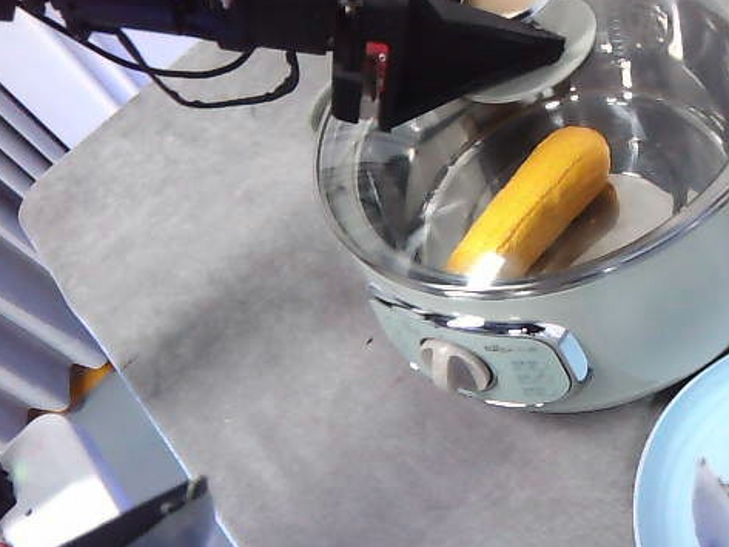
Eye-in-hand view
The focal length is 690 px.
Input: Suppose the corn were carried across to the other side of the gripper. Would the gripper then be to the left of it, as the camera sees it?
Output: no
Input: To push the corn off the farther of the photo's left and right edges, which side of it do I poke, right or left?
Output: right
